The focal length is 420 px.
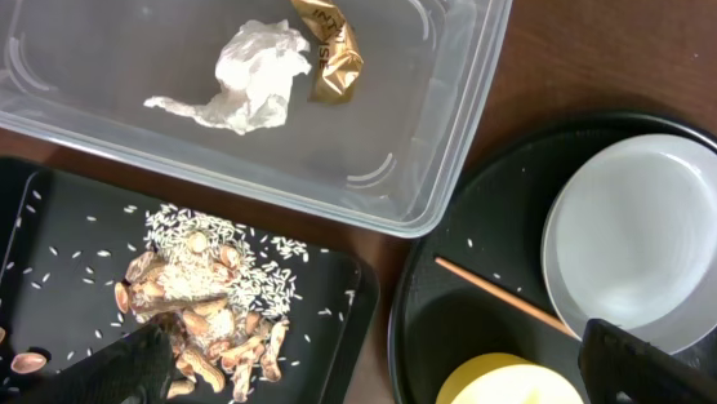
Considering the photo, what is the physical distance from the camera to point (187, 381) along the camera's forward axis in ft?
1.08

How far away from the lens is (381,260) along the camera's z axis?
1.107 ft

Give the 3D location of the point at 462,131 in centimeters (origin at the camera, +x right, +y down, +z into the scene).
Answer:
(5.7, -3.9, 22.5)

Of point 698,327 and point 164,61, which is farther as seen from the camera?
point 698,327

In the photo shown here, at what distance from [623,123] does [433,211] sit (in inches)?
8.44

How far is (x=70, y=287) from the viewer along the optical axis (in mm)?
318

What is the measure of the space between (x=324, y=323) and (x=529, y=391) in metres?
0.16

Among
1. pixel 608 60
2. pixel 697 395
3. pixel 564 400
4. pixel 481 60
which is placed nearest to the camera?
pixel 697 395

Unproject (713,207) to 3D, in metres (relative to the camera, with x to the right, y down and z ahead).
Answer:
(0.312, 0.005, 0.348)

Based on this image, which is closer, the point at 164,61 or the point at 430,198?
the point at 430,198

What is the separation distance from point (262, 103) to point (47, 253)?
19.8 cm

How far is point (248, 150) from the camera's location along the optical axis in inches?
12.54

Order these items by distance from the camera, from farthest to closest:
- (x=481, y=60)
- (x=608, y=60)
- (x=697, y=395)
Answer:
(x=608, y=60) > (x=481, y=60) > (x=697, y=395)

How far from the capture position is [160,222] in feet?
1.04

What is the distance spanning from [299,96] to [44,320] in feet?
0.82

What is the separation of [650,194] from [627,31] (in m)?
0.14

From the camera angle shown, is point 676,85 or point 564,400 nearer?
point 564,400

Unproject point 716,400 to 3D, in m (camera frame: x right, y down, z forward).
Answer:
(0.052, 0.029, 0.058)

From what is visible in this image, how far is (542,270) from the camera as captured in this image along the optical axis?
34.5 centimetres

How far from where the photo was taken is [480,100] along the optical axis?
22.6 cm

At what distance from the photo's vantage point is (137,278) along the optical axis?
0.32 metres

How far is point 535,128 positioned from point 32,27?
1.247ft

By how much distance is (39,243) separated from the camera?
0.31 meters
